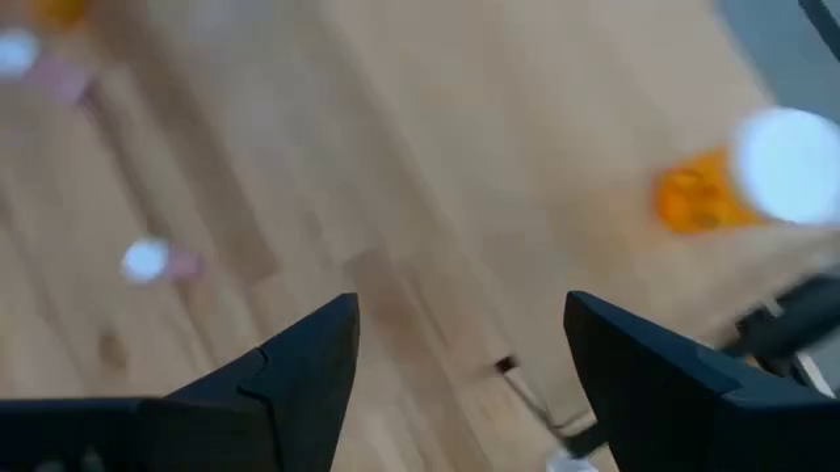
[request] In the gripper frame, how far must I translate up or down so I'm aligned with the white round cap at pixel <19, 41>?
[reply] Up: 0.081 m
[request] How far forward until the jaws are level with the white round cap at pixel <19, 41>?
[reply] 0.242 m
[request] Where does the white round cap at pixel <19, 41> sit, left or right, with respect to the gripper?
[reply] Left
